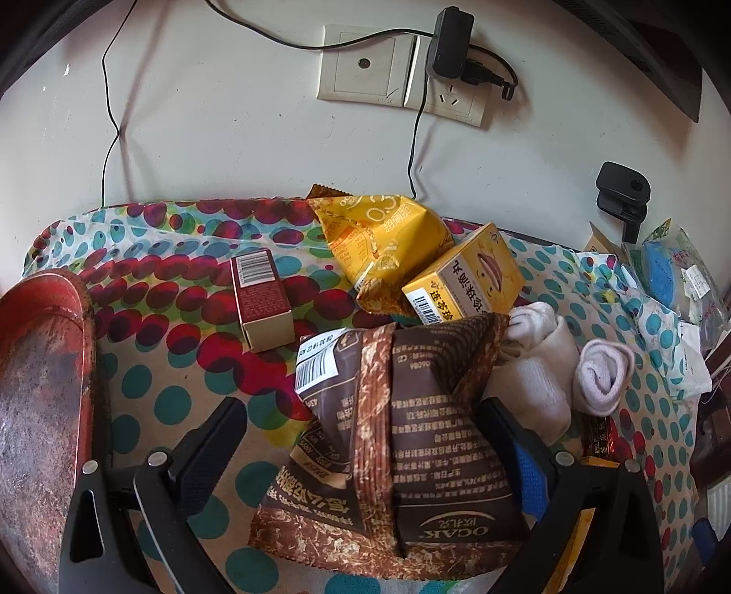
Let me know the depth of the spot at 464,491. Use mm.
That's 66mm.

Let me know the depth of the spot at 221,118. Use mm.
That's 216mm.

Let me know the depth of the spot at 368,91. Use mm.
That's 206mm.

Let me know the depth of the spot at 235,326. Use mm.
That's 171mm.

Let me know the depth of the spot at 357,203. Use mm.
That's 173mm.

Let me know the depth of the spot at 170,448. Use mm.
That's 111mm.

